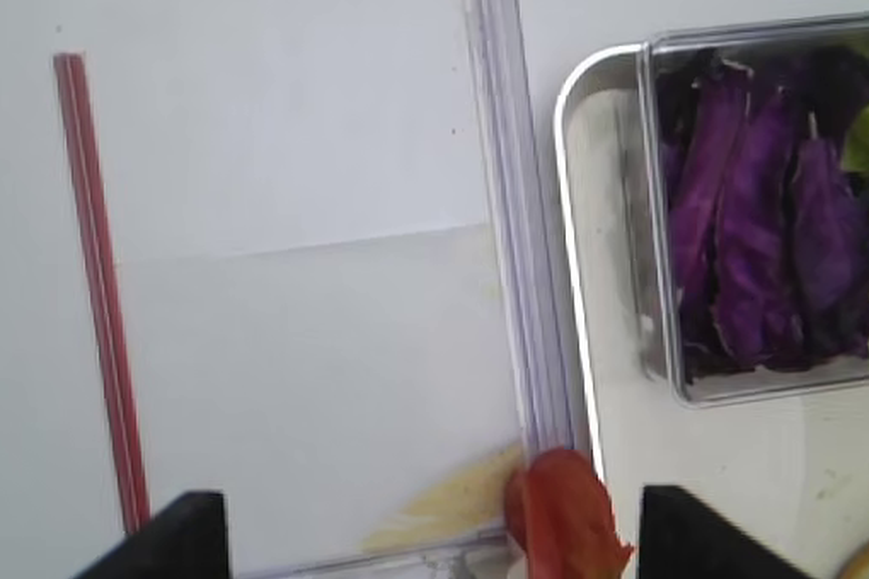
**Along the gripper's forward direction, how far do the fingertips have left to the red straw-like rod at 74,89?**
approximately 0.239 m

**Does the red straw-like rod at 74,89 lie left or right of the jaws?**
left

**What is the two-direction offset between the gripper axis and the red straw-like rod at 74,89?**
left: 0.136 m; up: 0.048 m

